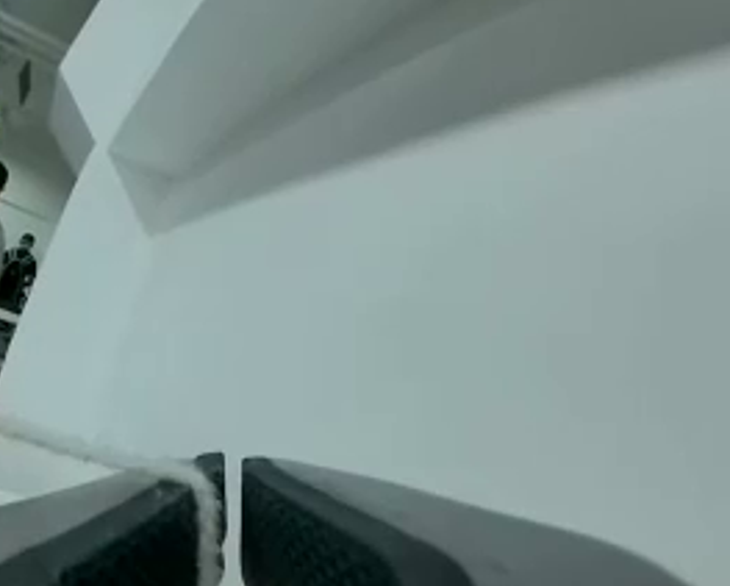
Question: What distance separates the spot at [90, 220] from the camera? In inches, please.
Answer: The depth is 30 in.

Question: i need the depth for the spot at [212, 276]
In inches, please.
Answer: Estimated at 20 in.

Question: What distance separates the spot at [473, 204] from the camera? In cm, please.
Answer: 27 cm.

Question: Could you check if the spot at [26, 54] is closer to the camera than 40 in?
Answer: no

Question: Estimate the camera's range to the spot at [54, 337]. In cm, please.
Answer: That's 71 cm.

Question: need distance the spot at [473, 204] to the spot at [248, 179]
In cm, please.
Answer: Roughly 37 cm in a straight line.

